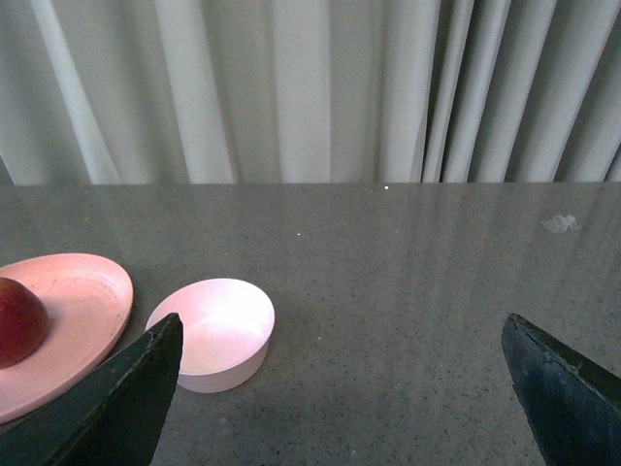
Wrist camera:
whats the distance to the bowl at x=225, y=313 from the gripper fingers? 34.2 centimeters
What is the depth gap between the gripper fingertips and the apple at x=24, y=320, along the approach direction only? 20.1 centimeters
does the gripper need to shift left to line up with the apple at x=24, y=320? yes
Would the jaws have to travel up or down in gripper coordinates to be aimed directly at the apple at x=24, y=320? down
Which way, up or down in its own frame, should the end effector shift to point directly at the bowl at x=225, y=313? down
